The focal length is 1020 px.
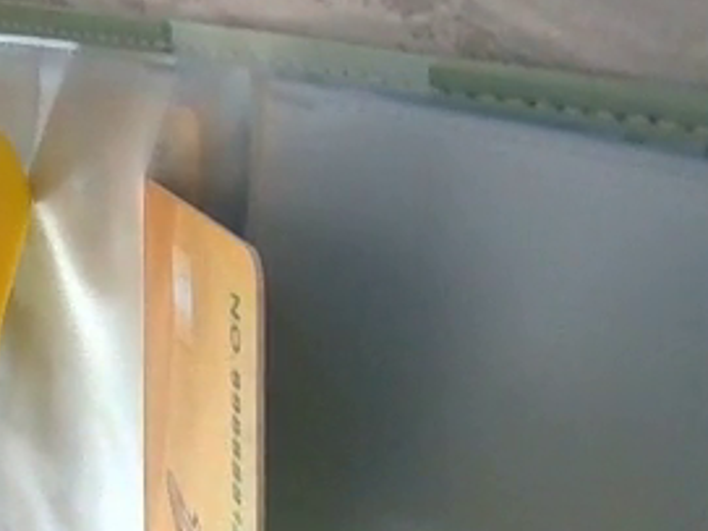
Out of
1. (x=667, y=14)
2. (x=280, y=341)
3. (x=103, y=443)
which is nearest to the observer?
(x=667, y=14)

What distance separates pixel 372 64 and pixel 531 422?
43 mm

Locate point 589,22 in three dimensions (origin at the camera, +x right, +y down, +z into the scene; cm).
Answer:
(2.2, -2.3, 10.0)

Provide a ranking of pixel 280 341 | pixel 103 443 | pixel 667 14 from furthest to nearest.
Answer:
pixel 103 443 → pixel 280 341 → pixel 667 14

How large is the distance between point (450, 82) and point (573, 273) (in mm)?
24

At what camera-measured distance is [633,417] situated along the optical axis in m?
0.104

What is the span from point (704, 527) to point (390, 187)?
0.156 feet

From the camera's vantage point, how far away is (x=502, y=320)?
112 mm

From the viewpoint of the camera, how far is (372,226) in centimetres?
12.0

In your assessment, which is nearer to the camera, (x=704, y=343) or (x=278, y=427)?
(x=704, y=343)

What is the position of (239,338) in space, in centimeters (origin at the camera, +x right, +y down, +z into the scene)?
(-1.1, 0.7, 9.6)

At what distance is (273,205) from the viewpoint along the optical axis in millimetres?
130

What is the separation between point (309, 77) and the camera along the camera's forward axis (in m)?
0.122

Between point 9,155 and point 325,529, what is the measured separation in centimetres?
6.9

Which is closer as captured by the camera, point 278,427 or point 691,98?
point 691,98

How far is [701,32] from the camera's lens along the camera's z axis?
93 mm

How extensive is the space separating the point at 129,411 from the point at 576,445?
0.069 meters

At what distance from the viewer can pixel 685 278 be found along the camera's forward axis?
3.88 inches

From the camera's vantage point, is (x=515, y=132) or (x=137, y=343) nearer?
(x=515, y=132)

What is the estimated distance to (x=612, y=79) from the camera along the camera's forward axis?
9.9cm

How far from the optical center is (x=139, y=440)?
14.7cm

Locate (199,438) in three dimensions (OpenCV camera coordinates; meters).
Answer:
(-0.017, 0.018, 0.108)

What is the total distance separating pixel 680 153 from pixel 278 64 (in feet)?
0.165
